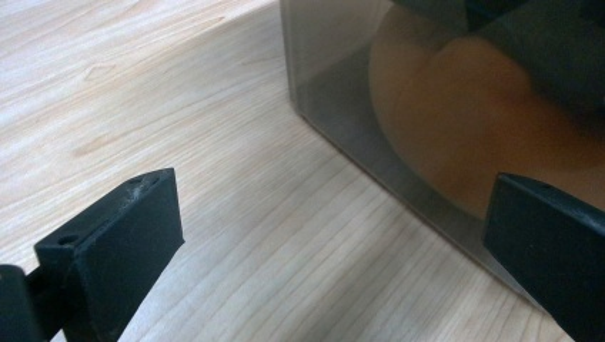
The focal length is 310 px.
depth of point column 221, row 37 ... 236 mm.
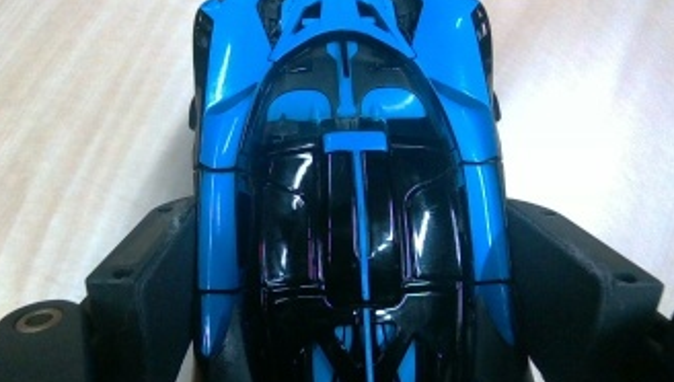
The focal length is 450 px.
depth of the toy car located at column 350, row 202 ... 79 mm.
